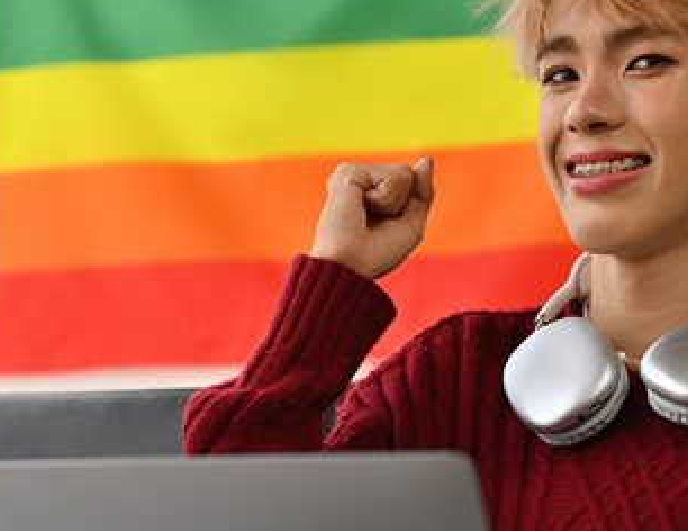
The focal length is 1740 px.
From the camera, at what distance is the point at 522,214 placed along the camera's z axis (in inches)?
104

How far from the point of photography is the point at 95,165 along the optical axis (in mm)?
2900

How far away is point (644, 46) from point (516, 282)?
1213 millimetres

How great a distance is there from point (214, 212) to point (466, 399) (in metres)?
1.41

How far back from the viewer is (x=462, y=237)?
267 centimetres

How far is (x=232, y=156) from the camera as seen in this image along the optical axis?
284cm

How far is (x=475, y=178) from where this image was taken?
2695 mm

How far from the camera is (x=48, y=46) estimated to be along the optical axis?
9.75ft

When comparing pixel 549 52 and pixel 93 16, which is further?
pixel 93 16

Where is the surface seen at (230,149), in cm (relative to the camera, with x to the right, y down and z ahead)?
(-18, -19, 284)

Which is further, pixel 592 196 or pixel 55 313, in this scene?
pixel 55 313

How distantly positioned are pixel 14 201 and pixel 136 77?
11.6 inches

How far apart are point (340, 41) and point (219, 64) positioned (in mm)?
213

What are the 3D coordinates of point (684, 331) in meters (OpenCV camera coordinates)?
(0.26, 0.05, 1.33)

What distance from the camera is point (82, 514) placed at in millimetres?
923

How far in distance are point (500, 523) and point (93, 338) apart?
5.23ft

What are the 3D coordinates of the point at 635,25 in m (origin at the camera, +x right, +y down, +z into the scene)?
(0.24, -0.20, 1.43)

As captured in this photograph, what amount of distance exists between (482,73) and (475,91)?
0.10 feet

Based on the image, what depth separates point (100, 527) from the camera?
0.92 meters

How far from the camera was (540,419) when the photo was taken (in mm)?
1347

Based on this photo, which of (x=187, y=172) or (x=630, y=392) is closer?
(x=630, y=392)
